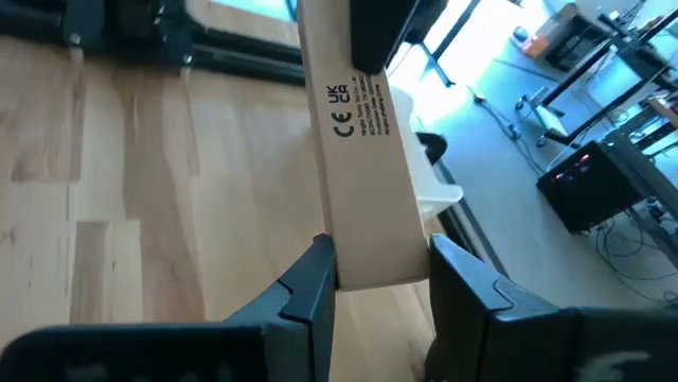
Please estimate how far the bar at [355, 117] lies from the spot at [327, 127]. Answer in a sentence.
In the real scene, the bar at [355, 117] and the spot at [327, 127] are separated by 10 millimeters, point to point.
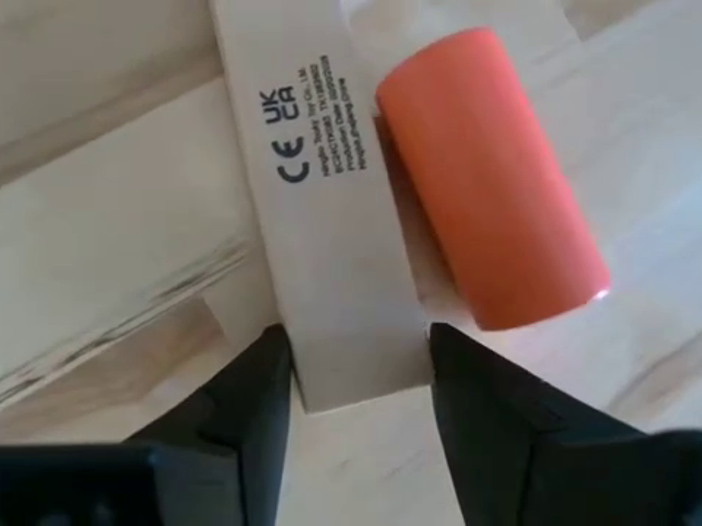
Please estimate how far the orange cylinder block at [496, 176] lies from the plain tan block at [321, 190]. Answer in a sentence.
In the real scene, the orange cylinder block at [496, 176] and the plain tan block at [321, 190] are separated by 38 millimeters, point to point.
